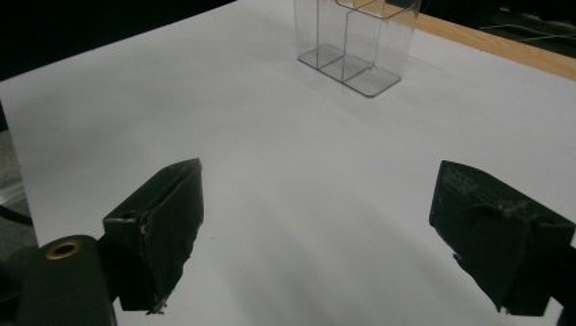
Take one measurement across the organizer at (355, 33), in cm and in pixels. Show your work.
Real size ≈ 13.3 cm
Edges: (296, 48), (408, 48)
Size in the image = 408 − 296 = 112 px
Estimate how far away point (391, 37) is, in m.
0.28
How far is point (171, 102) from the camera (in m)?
0.34
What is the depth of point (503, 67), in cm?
34.5
